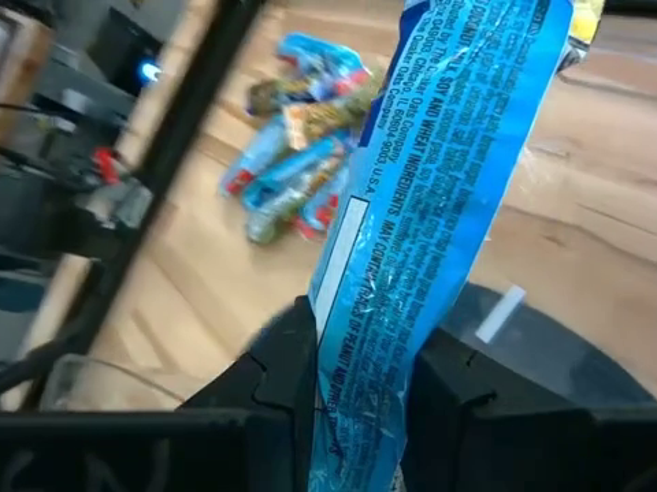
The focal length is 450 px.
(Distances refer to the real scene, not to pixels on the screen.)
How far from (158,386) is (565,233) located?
401mm

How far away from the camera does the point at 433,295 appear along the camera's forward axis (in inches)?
3.03

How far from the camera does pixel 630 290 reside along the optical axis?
23.8cm

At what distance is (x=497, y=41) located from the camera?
7.5 cm

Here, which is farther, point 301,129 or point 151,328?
point 151,328

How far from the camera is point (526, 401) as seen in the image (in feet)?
0.201

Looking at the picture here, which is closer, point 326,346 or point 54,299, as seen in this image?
point 326,346

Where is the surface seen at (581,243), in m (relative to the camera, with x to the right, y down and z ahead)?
(0.144, -0.001, 0.257)

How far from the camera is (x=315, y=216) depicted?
35.6cm

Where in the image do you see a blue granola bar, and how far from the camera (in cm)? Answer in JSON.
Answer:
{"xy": [434, 205], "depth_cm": 7.6}

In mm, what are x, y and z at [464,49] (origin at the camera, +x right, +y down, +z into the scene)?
(23, -34, 77)

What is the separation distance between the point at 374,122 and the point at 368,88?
0.294 m

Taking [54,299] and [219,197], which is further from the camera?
[54,299]

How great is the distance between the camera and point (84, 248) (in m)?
0.504

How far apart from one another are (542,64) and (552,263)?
216 millimetres

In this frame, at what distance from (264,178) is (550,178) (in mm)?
229

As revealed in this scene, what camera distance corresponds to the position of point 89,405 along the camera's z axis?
0.530 metres

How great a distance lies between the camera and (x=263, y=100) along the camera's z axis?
43.3 cm
